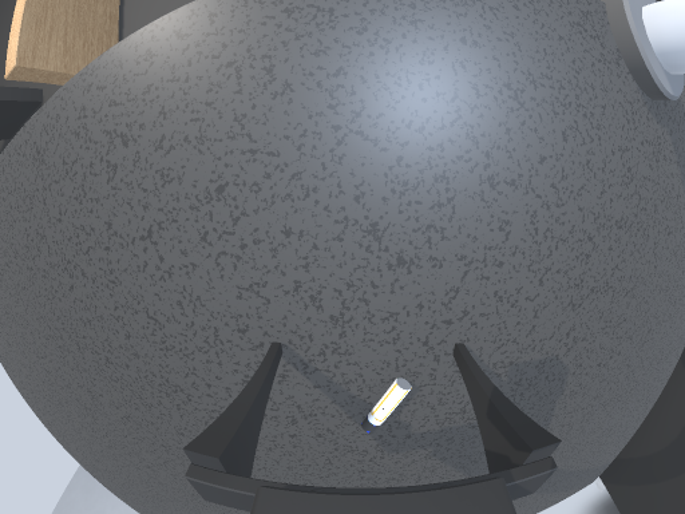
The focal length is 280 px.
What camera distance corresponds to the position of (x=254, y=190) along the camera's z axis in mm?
116

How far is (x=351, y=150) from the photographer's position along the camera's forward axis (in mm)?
111

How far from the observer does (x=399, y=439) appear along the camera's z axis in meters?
0.173

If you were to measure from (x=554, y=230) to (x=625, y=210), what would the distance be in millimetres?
73

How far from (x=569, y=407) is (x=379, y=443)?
0.186 metres

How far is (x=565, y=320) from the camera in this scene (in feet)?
0.466

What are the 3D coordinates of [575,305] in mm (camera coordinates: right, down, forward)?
(152, 32, 139)

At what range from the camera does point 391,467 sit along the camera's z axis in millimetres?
189

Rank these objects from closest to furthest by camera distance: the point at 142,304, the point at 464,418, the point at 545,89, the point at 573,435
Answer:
the point at 545,89 → the point at 142,304 → the point at 464,418 → the point at 573,435

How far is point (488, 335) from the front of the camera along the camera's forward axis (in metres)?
0.143

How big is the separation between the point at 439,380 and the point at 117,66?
0.256m

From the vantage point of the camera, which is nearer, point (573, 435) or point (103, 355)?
point (103, 355)

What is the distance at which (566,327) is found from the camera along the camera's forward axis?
0.144 meters

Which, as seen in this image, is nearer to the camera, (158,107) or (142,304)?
(158,107)

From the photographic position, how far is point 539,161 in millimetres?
110

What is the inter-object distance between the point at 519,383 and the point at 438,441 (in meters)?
0.075

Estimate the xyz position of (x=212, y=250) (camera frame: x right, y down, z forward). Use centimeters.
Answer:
(-6.2, -0.3, 12.4)
